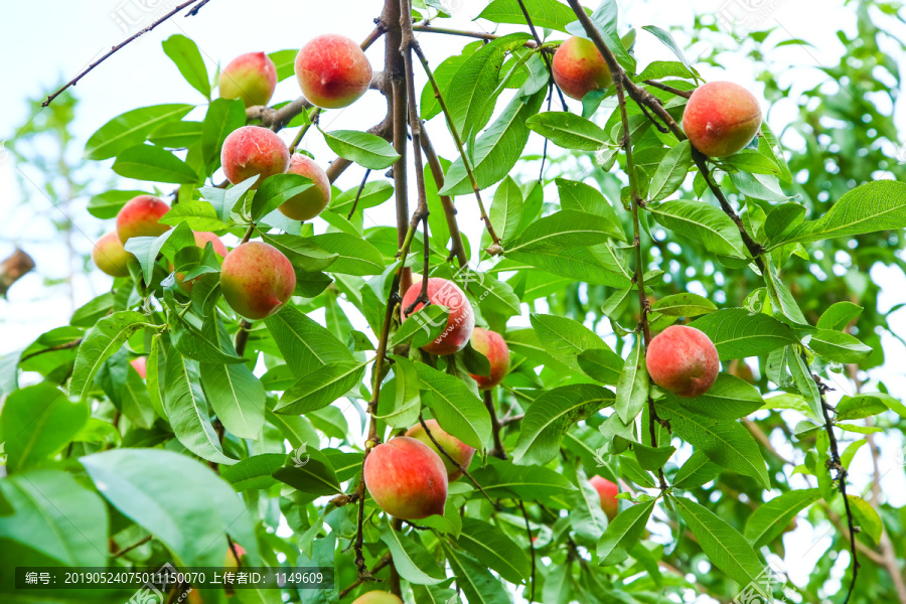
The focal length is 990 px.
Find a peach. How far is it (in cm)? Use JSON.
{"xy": [407, 479], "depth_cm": 70.0}
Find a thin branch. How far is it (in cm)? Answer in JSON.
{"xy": [459, 147], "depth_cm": 77.1}
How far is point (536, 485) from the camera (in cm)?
87.7
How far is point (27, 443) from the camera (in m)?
0.473
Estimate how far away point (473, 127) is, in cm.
80.0
